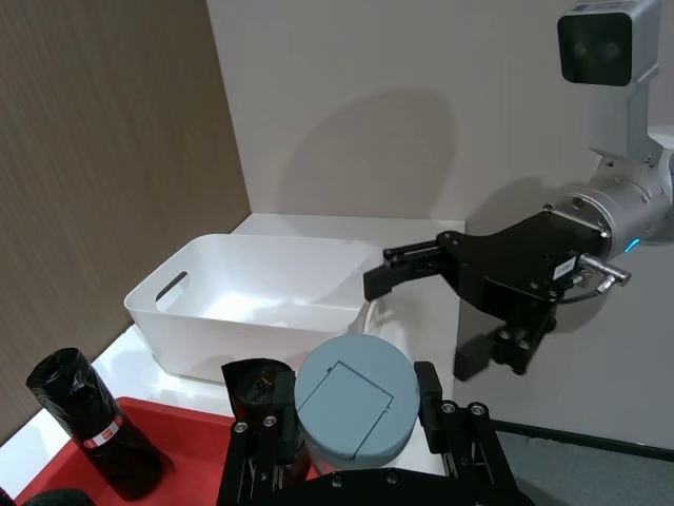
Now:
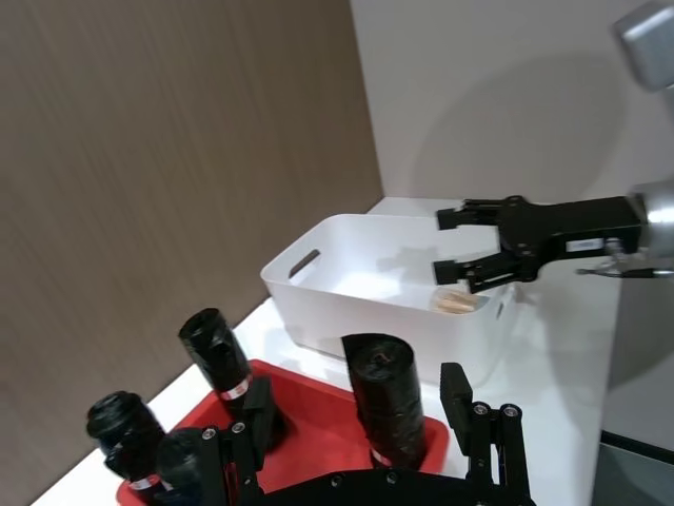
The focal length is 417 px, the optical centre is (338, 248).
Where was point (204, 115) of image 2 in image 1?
[46, 129]
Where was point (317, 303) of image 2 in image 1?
[189, 329]
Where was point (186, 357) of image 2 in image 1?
[30, 407]
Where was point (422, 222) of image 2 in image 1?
[296, 242]
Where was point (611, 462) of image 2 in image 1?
hidden
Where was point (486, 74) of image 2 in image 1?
[343, 101]
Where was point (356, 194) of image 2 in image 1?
[222, 211]
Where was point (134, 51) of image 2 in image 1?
out of view
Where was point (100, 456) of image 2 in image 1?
out of view
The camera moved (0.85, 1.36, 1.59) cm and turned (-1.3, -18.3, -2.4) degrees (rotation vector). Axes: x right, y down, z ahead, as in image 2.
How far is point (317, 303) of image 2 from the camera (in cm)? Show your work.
Match in image 1: (189, 329)
Lens distortion: small
Corrected for the turn = (189, 329) rotated by (1.3, 18.3, 2.4) degrees = (326, 311)
Parallax in x = 326 - 317 = 9 px, too small to triangulate
Estimated depth ≈ 48.9 cm
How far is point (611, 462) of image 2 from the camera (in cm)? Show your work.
Match in image 1: hidden, so can't triangulate
Estimated depth ≈ 95.1 cm
